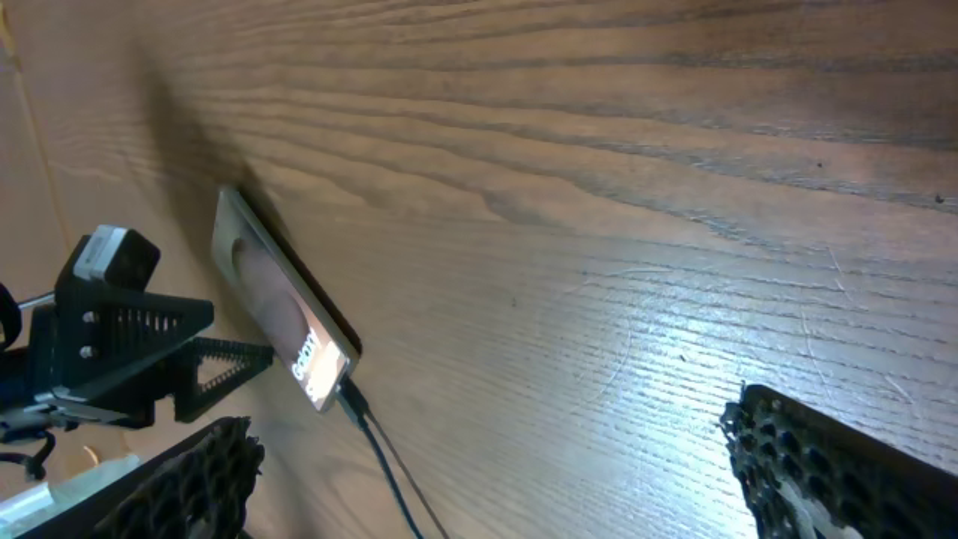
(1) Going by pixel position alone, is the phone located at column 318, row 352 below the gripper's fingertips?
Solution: No
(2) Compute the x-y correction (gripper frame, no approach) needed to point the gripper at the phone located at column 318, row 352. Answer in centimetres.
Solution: Left by 10.2 cm, then down by 10.9 cm
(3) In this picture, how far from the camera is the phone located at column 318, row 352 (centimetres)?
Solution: 31.4 cm
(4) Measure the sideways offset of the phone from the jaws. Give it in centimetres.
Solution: Left by 10.2 cm
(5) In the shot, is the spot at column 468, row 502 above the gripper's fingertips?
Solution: No
